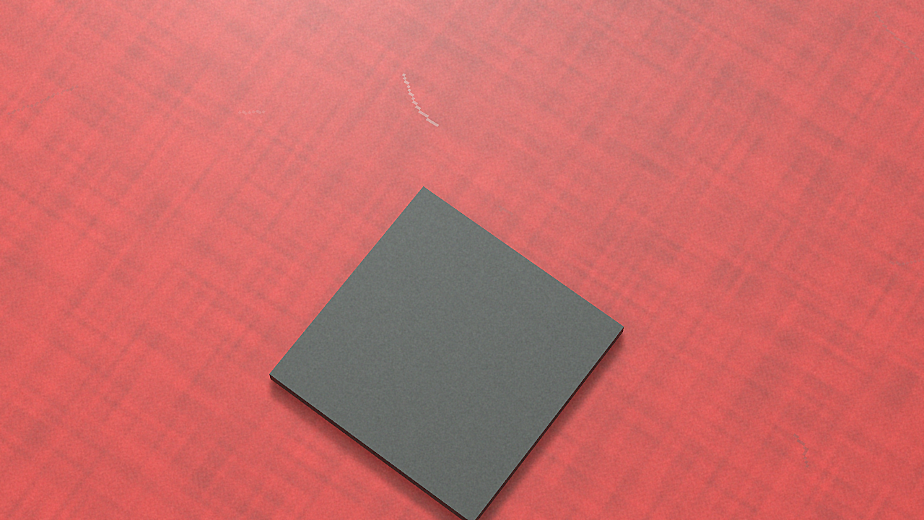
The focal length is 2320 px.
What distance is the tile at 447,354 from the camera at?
521 millimetres
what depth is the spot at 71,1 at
556 millimetres
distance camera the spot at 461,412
516 millimetres
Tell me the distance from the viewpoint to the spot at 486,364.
520 millimetres
